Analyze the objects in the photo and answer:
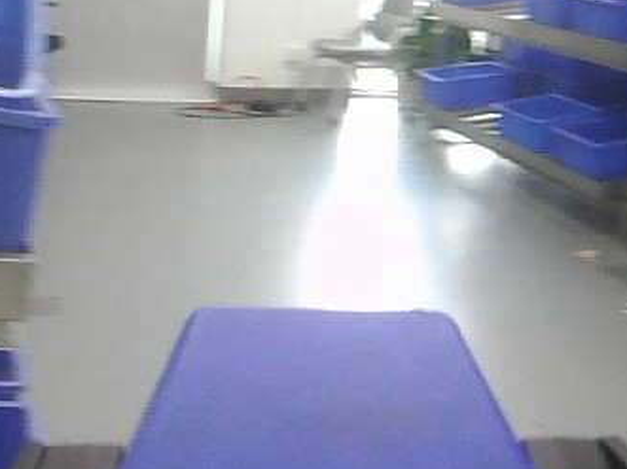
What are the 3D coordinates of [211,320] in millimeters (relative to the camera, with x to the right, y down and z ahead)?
(-13, 11, 115)

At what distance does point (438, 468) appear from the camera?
3.37 inches

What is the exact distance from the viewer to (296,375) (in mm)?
102

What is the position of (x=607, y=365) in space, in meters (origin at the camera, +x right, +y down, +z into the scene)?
(0.931, 0.418, 2.979)

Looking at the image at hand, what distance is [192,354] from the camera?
10.6 centimetres

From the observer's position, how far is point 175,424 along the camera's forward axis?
0.091 m

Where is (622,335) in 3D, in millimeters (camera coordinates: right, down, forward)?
(1050, 345, 3195)

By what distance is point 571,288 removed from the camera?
11.689 ft

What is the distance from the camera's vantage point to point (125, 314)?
3.097 metres

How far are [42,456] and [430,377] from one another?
1.76 inches

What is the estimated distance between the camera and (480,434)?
0.092 metres

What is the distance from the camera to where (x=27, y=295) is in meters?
0.980

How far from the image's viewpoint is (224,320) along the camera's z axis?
0.116m
